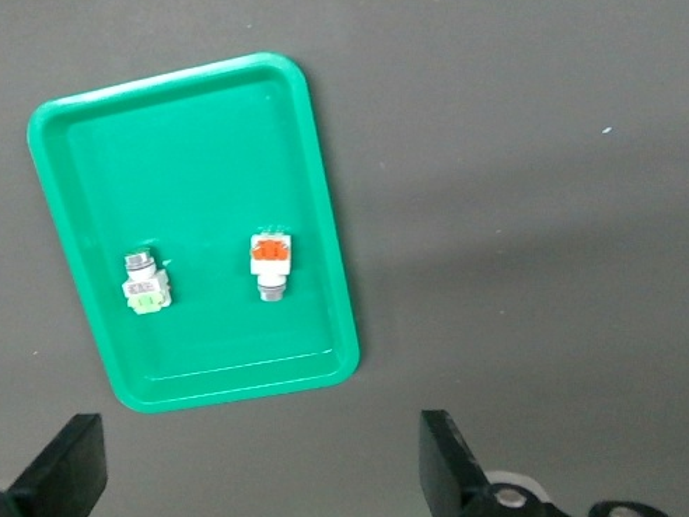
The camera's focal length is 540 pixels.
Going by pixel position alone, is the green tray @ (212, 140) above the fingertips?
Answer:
yep
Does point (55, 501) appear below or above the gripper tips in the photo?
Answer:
below
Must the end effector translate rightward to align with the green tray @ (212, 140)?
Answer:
nope
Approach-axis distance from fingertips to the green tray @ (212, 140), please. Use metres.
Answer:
0.366
